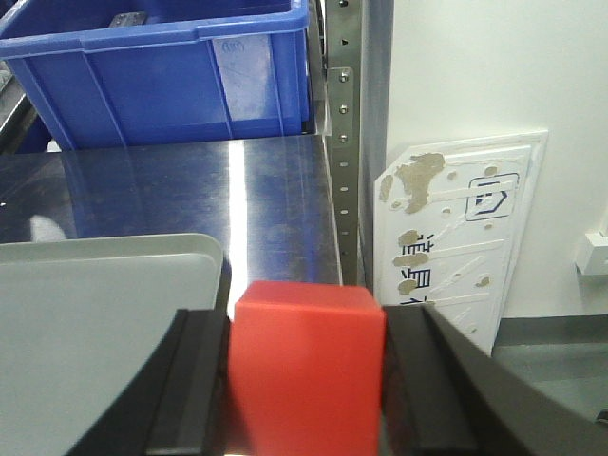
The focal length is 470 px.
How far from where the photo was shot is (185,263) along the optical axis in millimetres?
432

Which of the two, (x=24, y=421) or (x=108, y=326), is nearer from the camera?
(x=24, y=421)

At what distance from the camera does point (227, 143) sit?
1.980ft

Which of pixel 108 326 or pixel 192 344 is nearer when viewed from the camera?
pixel 192 344

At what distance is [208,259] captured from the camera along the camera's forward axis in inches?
17.08

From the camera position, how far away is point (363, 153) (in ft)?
3.096

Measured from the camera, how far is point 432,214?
0.905 metres

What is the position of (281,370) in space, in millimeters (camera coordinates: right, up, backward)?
(-5, -35, -103)

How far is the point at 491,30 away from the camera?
2.370 feet

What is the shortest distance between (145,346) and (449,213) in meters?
0.685

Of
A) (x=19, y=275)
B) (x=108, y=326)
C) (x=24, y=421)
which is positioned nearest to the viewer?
(x=24, y=421)

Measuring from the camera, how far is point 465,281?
1014 millimetres

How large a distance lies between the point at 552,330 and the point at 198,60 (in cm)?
107.2

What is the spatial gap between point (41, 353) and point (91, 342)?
0.121ft

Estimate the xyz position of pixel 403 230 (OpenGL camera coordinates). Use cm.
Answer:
(19.4, -3.5, -92.2)

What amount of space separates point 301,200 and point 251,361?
40.6 cm

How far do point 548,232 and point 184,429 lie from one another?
1044mm

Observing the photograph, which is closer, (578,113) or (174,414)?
(174,414)

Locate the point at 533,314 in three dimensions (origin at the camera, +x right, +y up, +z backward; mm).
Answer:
(551, -248, -1141)

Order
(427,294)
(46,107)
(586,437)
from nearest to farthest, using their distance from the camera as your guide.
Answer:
(586,437) < (46,107) < (427,294)

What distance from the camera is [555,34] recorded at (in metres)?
0.723

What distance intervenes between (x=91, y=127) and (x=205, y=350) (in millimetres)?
605

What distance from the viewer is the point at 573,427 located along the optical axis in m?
0.071
